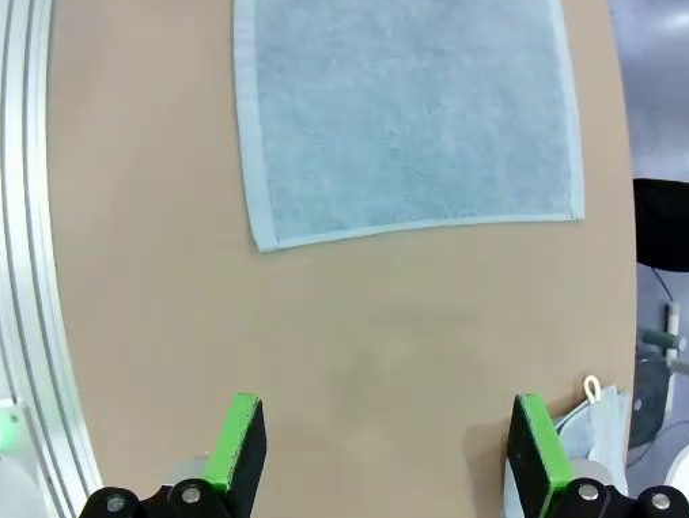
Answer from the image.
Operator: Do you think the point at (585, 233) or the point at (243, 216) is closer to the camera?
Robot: The point at (243, 216).
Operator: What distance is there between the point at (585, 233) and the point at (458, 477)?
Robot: Around 0.293 m.
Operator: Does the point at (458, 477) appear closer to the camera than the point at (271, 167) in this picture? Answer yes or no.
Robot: No.
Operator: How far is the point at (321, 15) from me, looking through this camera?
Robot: Around 0.401 m.
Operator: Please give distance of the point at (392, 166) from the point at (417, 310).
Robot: Around 0.130 m.
